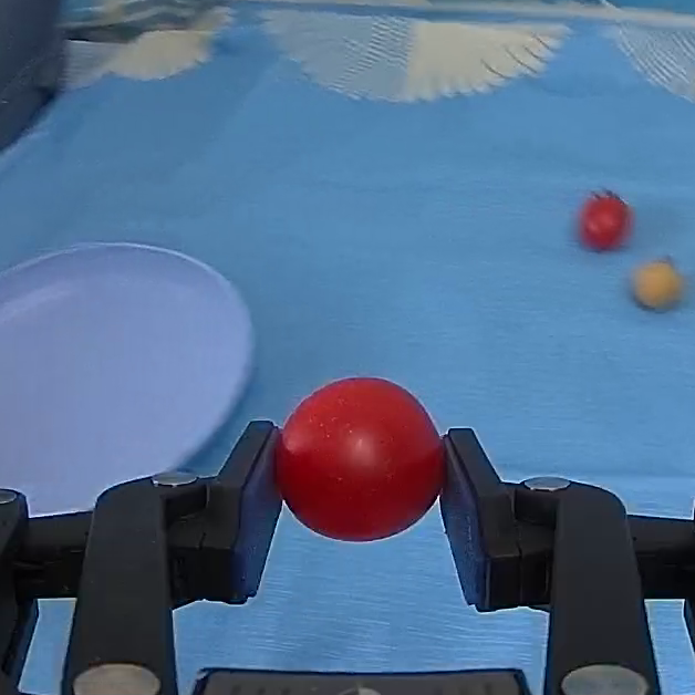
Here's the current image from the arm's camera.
- Give your best guess for how wide the red tomato is. Measure in cm.
- around 2.6 centimeters
- How far are the red tomato at (360, 470) and the plate at (84, 362) from each other? Measure in cm.
- around 32.2 centimeters
- Depth reading at the red tomato? Measure in cm.
- around 12.0 centimeters
